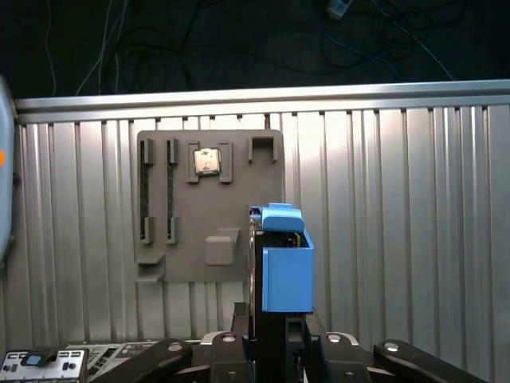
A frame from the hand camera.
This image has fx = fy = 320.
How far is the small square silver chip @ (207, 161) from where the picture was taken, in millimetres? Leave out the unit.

439

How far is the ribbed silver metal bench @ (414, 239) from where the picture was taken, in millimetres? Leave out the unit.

460

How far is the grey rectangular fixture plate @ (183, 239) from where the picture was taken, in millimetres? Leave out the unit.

453

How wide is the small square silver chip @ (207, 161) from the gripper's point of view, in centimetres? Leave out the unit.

3

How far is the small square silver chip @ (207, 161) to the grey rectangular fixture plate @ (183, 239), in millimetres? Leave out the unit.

117

